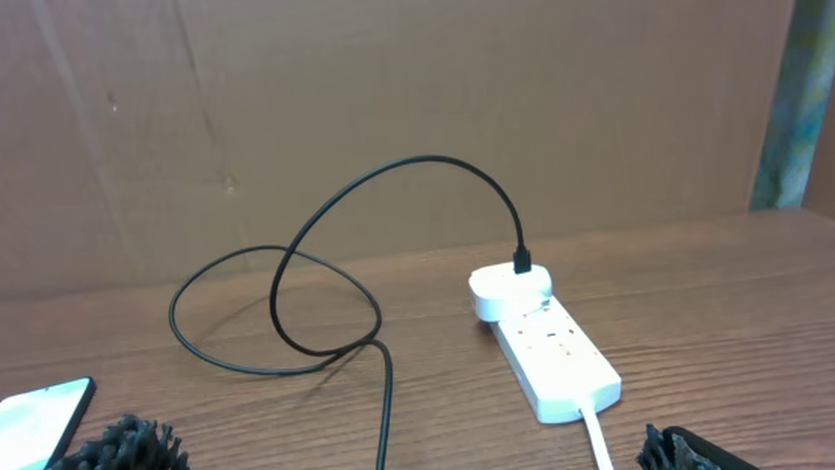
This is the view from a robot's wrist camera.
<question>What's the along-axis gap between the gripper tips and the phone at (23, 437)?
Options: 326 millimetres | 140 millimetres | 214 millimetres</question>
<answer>214 millimetres</answer>
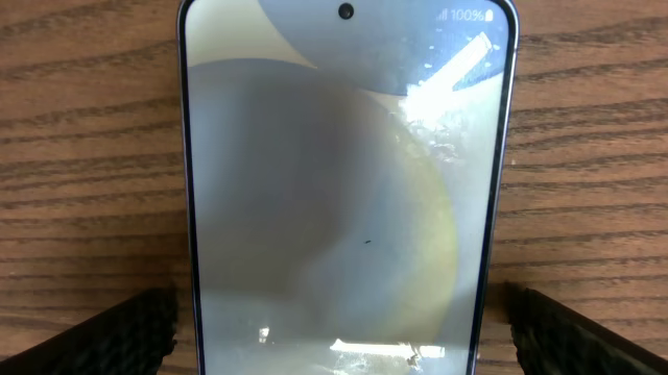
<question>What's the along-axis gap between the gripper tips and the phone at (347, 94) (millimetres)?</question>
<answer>13 millimetres</answer>
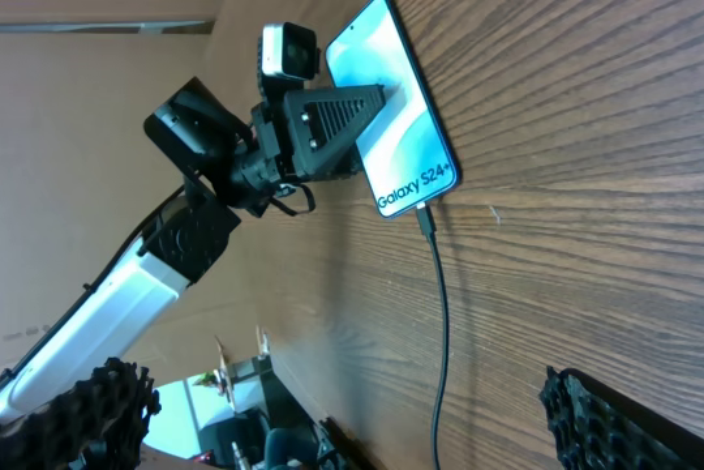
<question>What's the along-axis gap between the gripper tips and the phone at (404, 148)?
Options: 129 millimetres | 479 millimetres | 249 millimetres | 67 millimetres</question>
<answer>249 millimetres</answer>
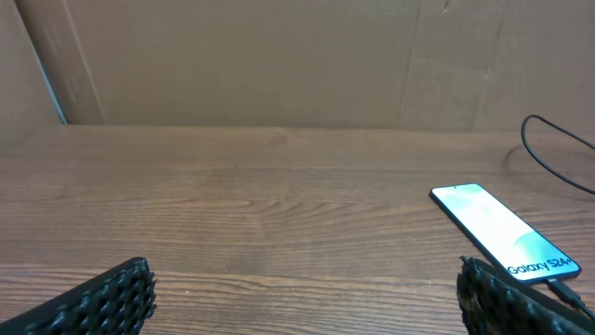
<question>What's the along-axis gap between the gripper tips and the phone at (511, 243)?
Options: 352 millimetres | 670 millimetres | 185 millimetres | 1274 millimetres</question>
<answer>185 millimetres</answer>
